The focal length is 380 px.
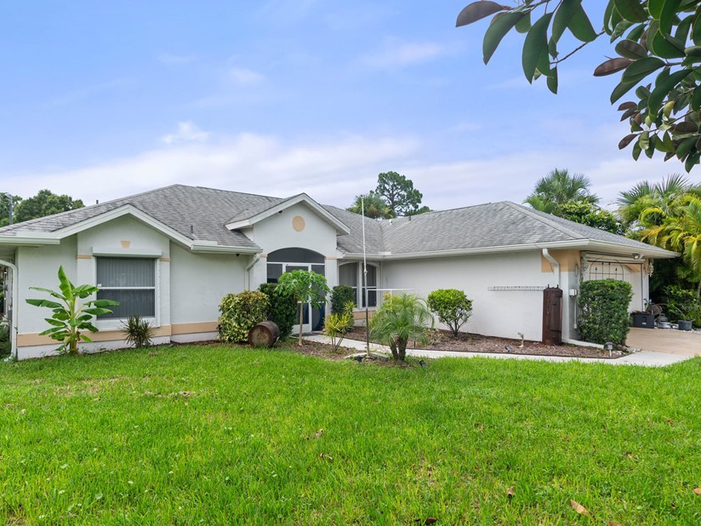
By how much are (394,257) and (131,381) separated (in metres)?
11.2

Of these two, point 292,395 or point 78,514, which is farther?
point 292,395

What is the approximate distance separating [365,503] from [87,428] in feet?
12.9

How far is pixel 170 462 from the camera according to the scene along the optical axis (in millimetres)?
3926

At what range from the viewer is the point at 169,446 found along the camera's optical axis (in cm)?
429

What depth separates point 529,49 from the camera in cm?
187

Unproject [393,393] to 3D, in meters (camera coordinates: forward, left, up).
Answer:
(6.67, -0.72, -2.31)

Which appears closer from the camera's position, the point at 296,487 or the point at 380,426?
the point at 296,487

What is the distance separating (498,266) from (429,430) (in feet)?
32.3

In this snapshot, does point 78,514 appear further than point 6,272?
No

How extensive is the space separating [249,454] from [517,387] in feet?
16.6

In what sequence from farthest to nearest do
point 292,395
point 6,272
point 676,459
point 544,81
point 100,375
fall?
point 6,272
point 100,375
point 292,395
point 676,459
point 544,81

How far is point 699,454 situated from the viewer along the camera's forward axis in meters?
4.50

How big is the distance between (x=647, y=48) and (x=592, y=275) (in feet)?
43.5

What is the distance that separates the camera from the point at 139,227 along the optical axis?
11.0 m

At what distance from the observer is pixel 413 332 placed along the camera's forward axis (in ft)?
28.8

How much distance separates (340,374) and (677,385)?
6.16 metres

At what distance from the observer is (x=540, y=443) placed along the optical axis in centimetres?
468

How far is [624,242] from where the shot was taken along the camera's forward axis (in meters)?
13.8

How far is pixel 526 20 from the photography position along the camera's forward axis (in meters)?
1.90

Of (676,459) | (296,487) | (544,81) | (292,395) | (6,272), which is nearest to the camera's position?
(544,81)

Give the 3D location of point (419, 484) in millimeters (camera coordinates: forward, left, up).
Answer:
(3688, -658, -2165)

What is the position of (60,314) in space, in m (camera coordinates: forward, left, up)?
(9.07, 7.46, -1.33)
